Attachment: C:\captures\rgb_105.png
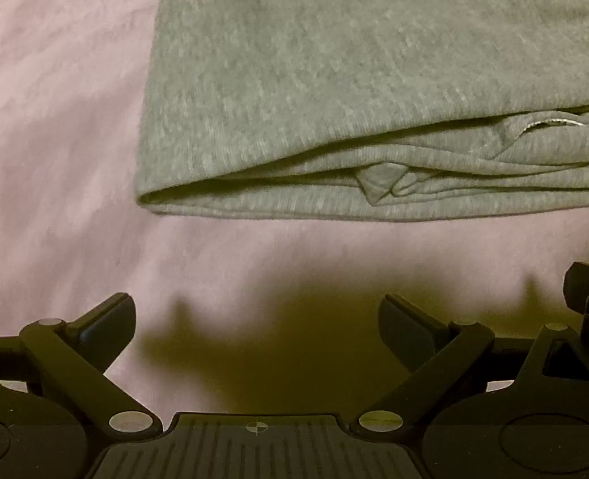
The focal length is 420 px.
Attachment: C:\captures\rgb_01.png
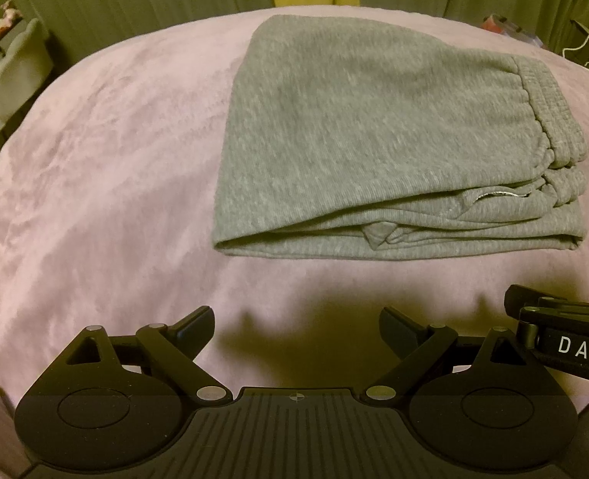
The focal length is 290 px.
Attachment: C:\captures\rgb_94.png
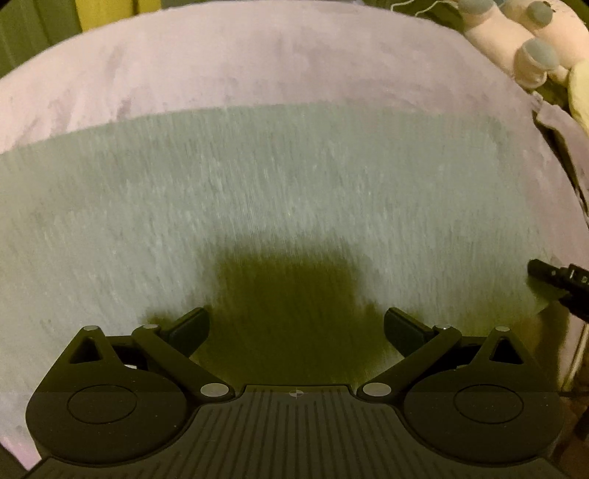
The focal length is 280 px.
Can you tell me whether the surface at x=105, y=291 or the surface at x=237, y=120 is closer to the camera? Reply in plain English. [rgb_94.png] The surface at x=105, y=291 is nearer.
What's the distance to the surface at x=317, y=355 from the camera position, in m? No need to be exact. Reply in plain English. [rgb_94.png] Around 0.16m.
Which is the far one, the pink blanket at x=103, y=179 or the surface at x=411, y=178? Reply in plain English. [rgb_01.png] The pink blanket at x=103, y=179, by depth.
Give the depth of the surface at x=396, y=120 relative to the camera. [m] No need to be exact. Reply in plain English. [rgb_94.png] It's roughly 0.25m from the lens.
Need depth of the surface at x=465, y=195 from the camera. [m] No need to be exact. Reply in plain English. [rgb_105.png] About 0.21m from the camera.
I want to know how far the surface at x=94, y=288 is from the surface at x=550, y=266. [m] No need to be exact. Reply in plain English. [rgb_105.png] About 0.25m apart.
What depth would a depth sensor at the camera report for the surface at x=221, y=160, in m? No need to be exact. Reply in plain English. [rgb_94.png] 0.19m or so.
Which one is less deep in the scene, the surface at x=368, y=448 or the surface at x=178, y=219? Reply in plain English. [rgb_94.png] The surface at x=368, y=448, by the look of it.
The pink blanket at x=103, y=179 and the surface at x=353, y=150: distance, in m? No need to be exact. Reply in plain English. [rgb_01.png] roughly 0.27m
